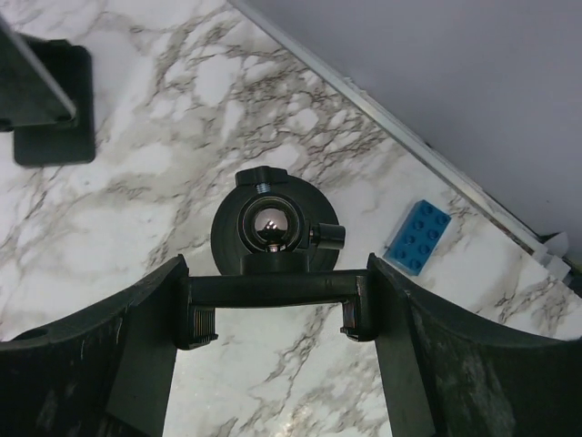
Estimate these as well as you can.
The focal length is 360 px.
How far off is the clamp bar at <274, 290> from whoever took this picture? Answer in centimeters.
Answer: Depth: 12.2 cm.
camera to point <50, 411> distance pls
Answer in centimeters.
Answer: Somewhere near 6.3 cm.
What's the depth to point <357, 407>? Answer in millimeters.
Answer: It's about 320 mm away.
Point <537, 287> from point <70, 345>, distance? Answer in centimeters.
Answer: Approximately 39.5 cm.
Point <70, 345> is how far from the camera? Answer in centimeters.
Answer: I'd say 6.9 cm.
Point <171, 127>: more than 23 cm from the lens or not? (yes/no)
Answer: Yes
